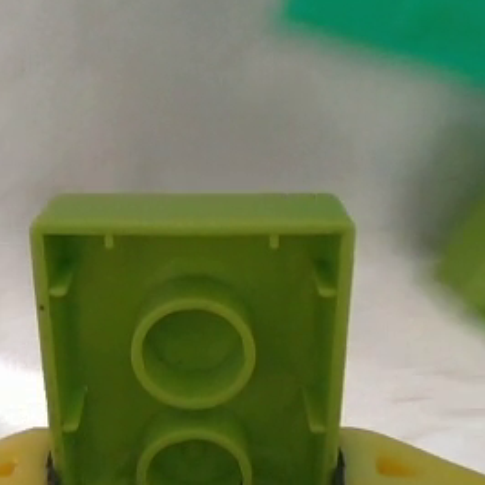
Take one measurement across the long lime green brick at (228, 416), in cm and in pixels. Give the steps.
True size ≈ 3.1 cm
Edges: (50, 416), (338, 416)
Apparent size = 338 - 50 = 288 px
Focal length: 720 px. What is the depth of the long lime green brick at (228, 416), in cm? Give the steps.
Depth = focal length × true size / apparent size = 720 × 3.1 / 288 = 7.8 cm
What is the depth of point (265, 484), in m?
0.084
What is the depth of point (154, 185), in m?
0.128
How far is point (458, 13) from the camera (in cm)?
8.9
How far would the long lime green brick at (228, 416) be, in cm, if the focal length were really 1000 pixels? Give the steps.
Depth = focal length × true size / apparent size = 1000 × 3.1 / 288 = 10.8 cm
